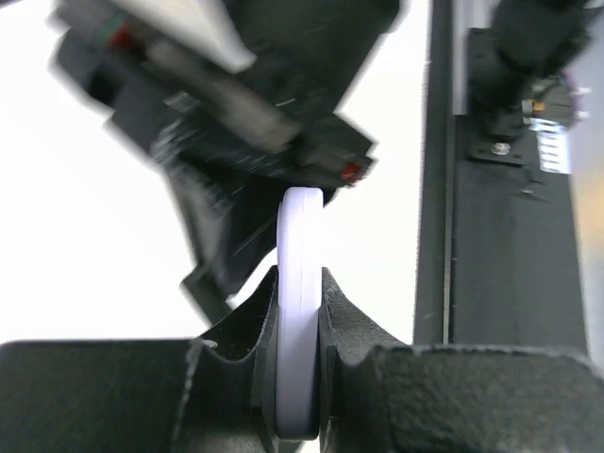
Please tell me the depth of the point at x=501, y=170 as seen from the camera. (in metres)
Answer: approximately 0.417 m
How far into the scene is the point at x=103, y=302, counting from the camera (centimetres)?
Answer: approximately 35.6 cm
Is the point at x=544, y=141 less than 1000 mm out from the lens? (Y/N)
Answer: Y
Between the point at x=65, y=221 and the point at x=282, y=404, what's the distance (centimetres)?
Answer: approximately 38.0 cm
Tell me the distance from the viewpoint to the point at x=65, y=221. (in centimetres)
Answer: approximately 38.2 cm
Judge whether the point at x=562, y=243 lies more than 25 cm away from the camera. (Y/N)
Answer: Y
